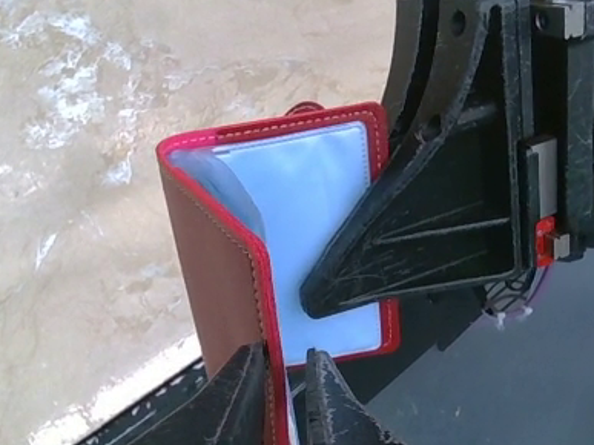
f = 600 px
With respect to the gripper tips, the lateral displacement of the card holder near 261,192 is 0.9 cm to the left.
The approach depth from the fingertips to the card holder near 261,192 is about 6.4 cm.
